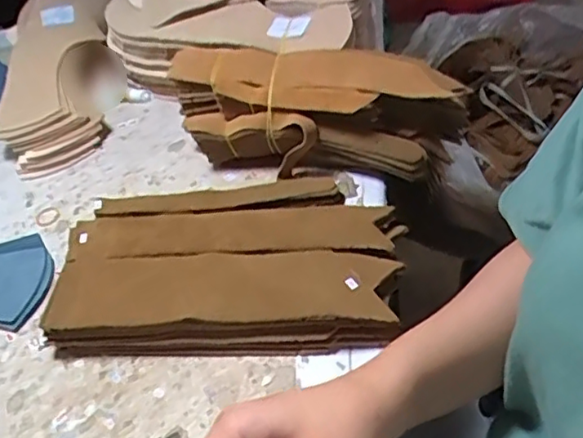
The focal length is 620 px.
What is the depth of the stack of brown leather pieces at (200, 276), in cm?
46.5
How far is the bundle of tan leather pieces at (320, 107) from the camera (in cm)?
51.5
